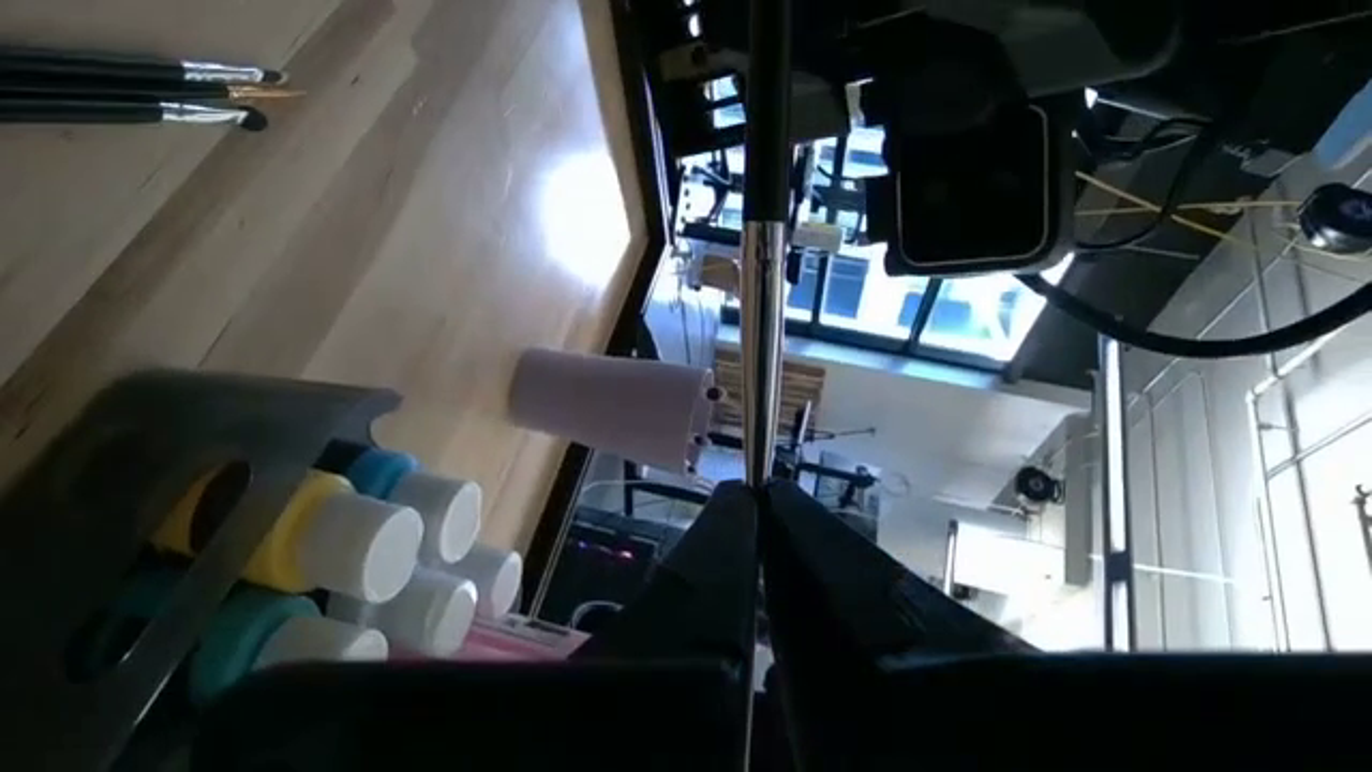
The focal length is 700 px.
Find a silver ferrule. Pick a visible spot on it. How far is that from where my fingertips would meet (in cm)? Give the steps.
Where the fingertips would meet: at (768, 504), depth ≈ 10.9 cm
Silver ferrule: at (764, 234), depth ≈ 9.8 cm
Ahead = object depth − fingertip depth = 9.8 − 10.9 = -1.1 cm
Right of the fingertips ≈ -0.2 cm
Down from the fingertips ≈ -4.0 cm
Total distance = √(ahead² + right² + down²) = √((-1.1)² + (-0.2)² + (-4.0)²) = 4.2 cm
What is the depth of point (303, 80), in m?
0.252
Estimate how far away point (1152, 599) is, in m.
3.750
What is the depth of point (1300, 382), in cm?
315.2
